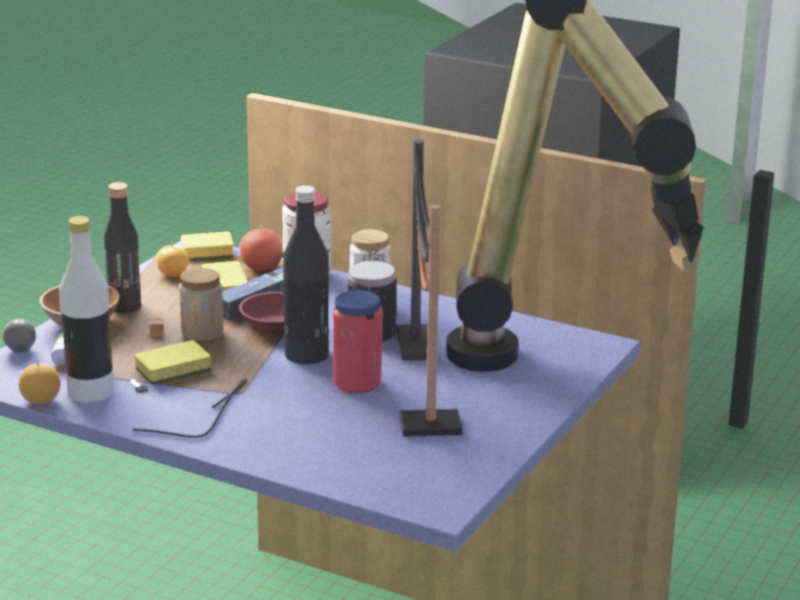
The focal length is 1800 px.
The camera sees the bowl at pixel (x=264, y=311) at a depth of 318 cm.
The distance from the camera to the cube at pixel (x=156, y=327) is 310 cm.
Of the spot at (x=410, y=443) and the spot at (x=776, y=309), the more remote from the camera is the spot at (x=776, y=309).
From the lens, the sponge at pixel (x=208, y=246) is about 340 cm away.
